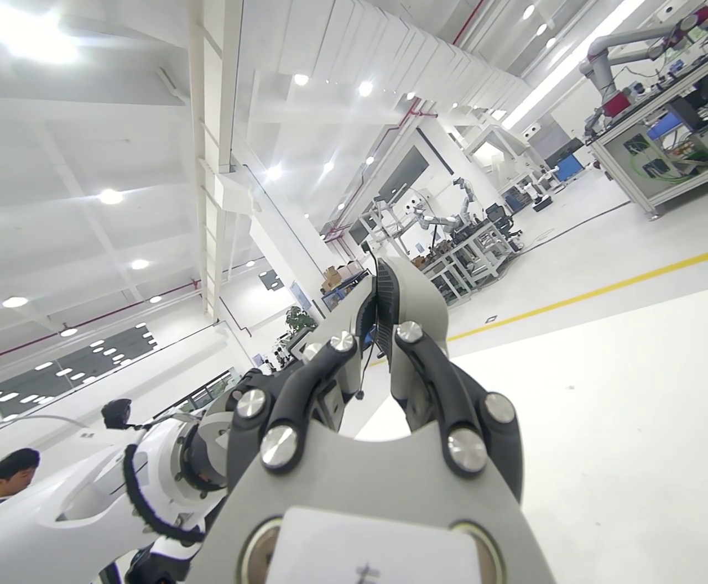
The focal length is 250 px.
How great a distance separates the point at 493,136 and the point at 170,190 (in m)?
7.309

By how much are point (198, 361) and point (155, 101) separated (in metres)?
5.482

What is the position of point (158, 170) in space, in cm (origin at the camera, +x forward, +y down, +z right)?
(420.2, -176.0, -369.4)

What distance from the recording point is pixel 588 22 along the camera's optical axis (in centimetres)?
489.8

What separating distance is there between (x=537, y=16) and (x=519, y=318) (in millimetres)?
6591

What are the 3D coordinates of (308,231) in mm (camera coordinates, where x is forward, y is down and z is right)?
(5068, -849, -1374)

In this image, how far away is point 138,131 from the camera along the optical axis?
3595mm

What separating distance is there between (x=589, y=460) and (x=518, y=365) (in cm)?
23.4

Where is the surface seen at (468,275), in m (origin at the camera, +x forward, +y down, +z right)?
(3.875, 0.029, 1.473)

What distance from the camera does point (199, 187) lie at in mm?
4628

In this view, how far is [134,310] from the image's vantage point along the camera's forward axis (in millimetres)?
6101

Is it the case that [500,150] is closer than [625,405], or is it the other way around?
[625,405]

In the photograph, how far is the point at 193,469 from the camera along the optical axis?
0.665ft

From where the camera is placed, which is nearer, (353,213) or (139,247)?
(139,247)

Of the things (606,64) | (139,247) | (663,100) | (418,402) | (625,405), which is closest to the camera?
(418,402)

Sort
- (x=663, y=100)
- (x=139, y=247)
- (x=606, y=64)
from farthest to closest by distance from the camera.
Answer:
1. (x=139, y=247)
2. (x=606, y=64)
3. (x=663, y=100)

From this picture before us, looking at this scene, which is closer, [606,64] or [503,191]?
[606,64]

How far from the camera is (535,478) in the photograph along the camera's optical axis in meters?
0.286

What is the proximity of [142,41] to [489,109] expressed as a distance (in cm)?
685.9

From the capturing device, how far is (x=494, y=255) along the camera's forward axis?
13.206ft

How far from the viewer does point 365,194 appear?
7146 mm

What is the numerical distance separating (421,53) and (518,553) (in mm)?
5756

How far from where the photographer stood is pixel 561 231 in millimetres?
3671
